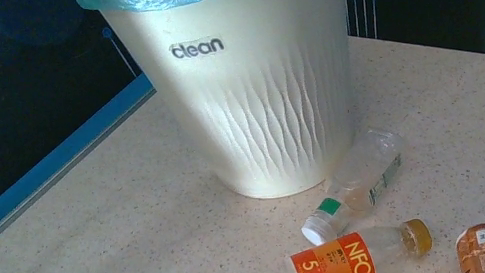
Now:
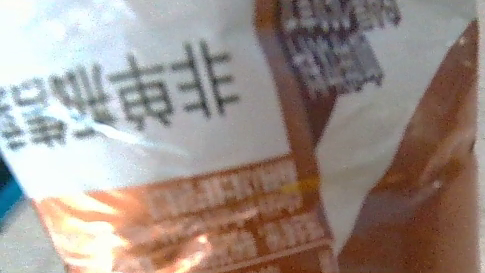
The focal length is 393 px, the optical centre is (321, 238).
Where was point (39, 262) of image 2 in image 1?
out of view
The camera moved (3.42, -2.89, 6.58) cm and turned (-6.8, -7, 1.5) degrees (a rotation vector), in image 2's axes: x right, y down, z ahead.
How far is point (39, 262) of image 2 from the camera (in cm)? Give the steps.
In image 1: out of view, so can't triangulate
Estimated depth ≈ 52.3 cm
